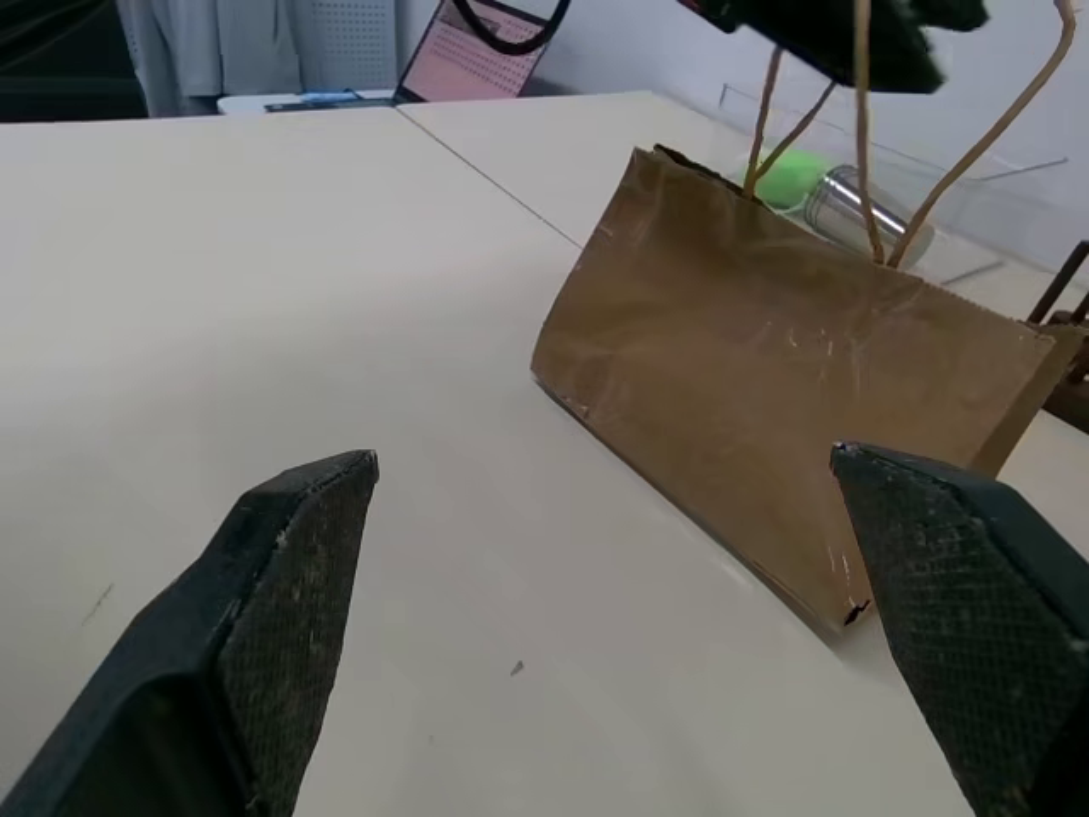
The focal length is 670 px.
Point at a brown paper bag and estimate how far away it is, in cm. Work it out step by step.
Position in the image: (724, 344)
Opposite edges: (706, 528), (853, 253)
Apparent size = sqrt((853 - 706)**2 + (528 - 253)**2) = 312 px
Real size ~ 12.6 cm
Distance = focal length * real size / apparent size = 670 * 12.6 / 312 = 27.1 cm
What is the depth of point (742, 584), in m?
0.273
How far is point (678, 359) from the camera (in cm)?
29.9
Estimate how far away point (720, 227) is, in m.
0.285
